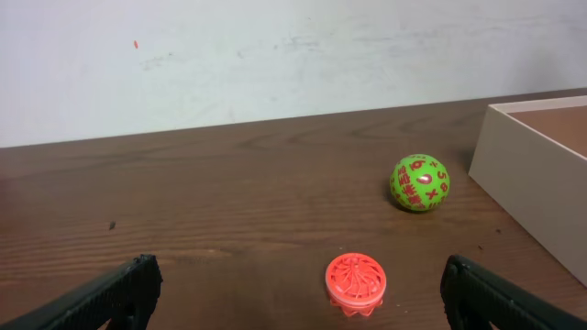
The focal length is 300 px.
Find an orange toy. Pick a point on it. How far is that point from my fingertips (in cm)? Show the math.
Where the fingertips would meet: at (292, 271), depth ~ 9.5 cm
Orange toy: at (355, 274), depth ~ 26.0 cm
Forward = object depth - fingertip depth = 26.0 - 9.5 = 16.5 cm
Right of the fingertips ~ 5.3 cm
Down from the fingertips ~ 6.2 cm
Distance = sqrt(forward**2 + right**2 + down**2) = sqrt(16.5**2 + 5.3**2 + 6.2**2) = 18.4 cm
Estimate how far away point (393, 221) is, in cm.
34.7
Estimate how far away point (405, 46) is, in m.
0.552
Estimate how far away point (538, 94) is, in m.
0.635
